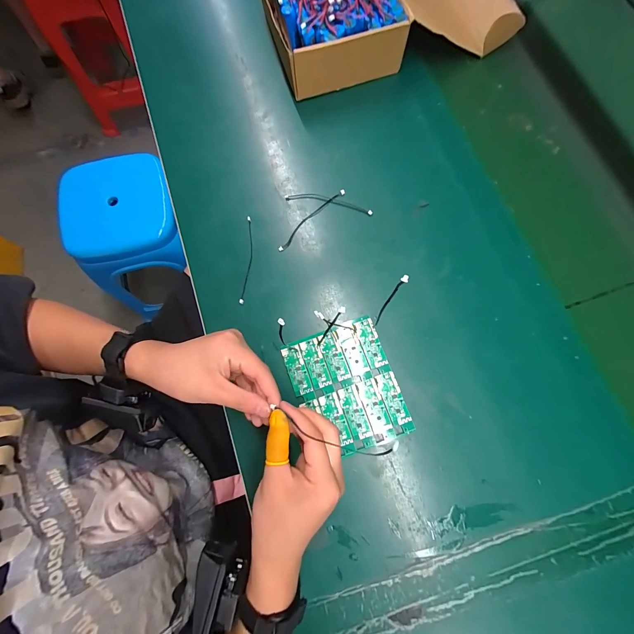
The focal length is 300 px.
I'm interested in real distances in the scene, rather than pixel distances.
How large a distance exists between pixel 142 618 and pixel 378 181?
527mm

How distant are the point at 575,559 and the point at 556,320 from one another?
0.26 metres

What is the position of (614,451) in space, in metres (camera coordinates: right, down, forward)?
(0.335, 0.151, 0.334)

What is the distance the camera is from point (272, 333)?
0.39 metres

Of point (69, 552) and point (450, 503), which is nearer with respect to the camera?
point (69, 552)

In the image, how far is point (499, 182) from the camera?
16.87 inches

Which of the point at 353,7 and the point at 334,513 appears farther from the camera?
the point at 353,7

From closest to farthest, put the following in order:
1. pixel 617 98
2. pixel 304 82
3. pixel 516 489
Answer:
pixel 516 489 < pixel 304 82 < pixel 617 98

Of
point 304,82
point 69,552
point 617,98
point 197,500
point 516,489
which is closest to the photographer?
point 69,552

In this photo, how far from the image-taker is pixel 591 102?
47.8 cm

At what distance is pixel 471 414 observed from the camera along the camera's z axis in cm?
35.1

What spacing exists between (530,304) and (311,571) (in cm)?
40.5

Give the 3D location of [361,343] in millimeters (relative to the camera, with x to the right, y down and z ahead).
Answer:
(56, 33, 372)

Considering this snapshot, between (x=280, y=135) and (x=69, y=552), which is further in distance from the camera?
(x=280, y=135)

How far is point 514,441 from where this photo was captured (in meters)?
0.34

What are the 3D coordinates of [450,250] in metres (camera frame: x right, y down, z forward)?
(0.179, -0.089, 0.399)

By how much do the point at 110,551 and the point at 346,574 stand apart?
0.764ft

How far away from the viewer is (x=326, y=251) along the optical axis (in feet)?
1.36

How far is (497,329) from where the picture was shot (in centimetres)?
37.2

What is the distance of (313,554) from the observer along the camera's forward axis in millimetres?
327

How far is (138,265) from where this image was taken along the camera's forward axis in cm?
77.8

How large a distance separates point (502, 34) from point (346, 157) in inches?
12.17

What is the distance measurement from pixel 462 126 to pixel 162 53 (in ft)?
1.77
